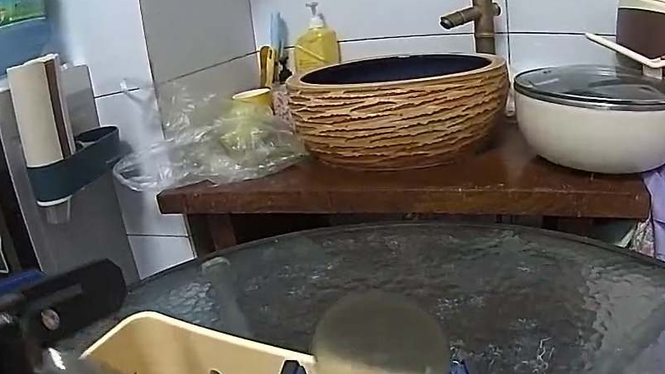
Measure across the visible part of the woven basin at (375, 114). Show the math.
Physical size ≈ 33.9 cm
Edges: (293, 118), (504, 106)
Size in the image = √((504 - 293)² + (118 - 106)²) = 211 px
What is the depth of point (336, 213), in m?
0.758
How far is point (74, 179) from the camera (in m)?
0.716
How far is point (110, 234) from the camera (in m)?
0.931
